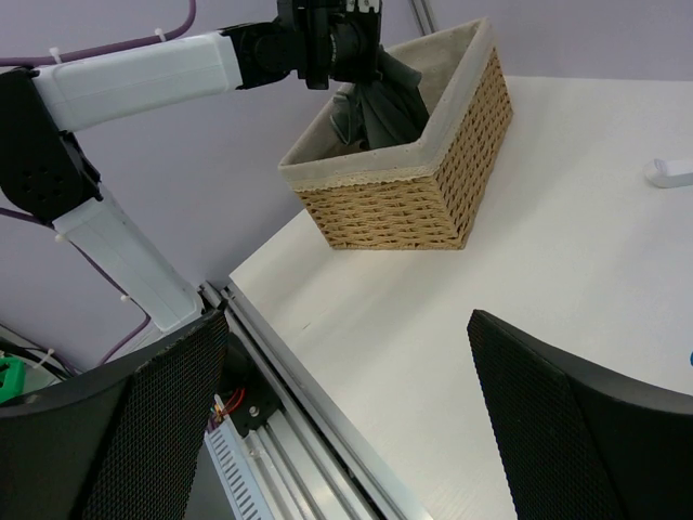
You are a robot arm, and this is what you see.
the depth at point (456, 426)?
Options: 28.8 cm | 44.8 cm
44.8 cm
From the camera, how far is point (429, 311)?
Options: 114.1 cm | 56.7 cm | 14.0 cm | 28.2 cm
56.7 cm
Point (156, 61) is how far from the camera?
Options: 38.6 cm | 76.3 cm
38.6 cm
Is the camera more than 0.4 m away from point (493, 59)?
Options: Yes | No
Yes
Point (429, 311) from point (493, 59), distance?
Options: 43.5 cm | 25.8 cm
43.5 cm
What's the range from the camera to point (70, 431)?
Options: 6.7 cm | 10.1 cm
6.7 cm
